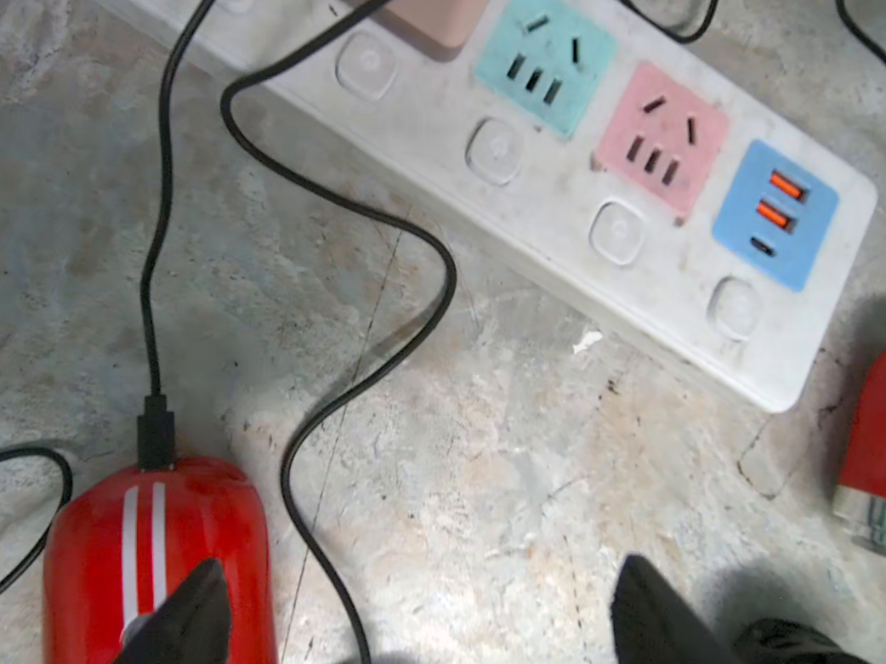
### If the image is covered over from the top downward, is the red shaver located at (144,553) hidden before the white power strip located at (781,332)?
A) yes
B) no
B) no

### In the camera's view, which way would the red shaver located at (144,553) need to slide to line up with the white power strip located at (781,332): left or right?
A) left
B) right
B) right

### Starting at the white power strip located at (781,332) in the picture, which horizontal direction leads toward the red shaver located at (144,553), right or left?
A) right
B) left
B) left

